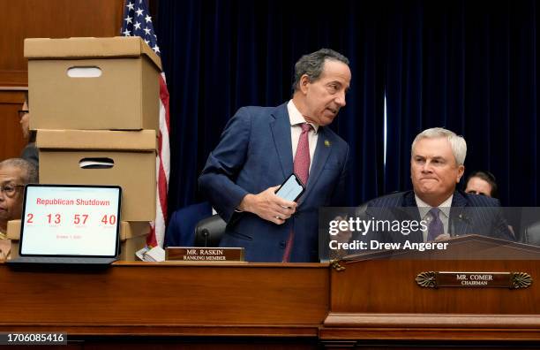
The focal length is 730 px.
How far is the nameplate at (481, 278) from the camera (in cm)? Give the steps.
Edges: (415, 279), (532, 280)
Physical span parallel to the image plane ≈ 29.7 cm
Apparent span = √((532 - 415)² + (280 - 279)²) = 117 px
Depth = focal length · physical span / apparent span = 730 · 29.7 / 117 = 185.3 cm
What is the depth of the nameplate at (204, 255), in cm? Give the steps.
Edges: (165, 254), (244, 254)
Physical span parallel to the image plane ≈ 21.7 cm
Apparent span = 244 - 165 = 79 px
Depth = focal length · physical span / apparent span = 730 · 21.7 / 79 = 200.5 cm
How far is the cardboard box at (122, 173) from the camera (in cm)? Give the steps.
Edges: (39, 175), (156, 175)
Physical span parallel to the image plane ≈ 37.8 cm
Apparent span = 156 - 39 = 117 px
Depth = focal length · physical span / apparent span = 730 · 37.8 / 117 = 235.8 cm
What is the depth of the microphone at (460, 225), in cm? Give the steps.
Edges: (459, 211), (459, 236)
Physical span parallel to the image plane ≈ 6.5 cm
Apparent span = 236 - 211 = 25 px
Depth = focal length · physical span / apparent span = 730 · 6.5 / 25 = 189.8 cm
